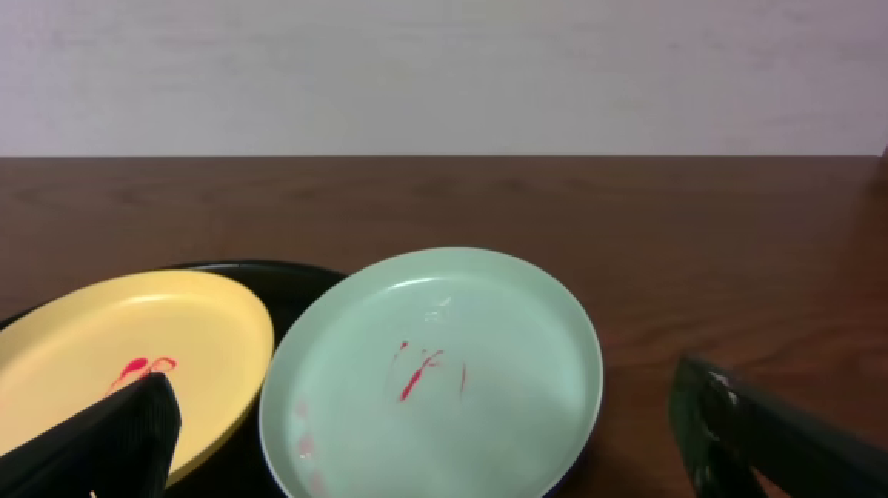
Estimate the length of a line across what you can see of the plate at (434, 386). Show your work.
Real size ≈ 18.1 cm
Opposite edges: (268, 375), (602, 375)
Apparent size = 602 − 268 = 334 px
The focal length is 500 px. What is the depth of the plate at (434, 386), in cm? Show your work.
Distance = focal length × real size ÷ apparent size = 500 × 18.1 ÷ 334 = 27.1 cm
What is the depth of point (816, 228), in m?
0.463
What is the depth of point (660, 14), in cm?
52.7
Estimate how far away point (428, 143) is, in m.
0.610
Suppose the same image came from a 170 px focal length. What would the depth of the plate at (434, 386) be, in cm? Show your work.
Distance = focal length × real size ÷ apparent size = 170 × 18.1 ÷ 334 = 9.2 cm
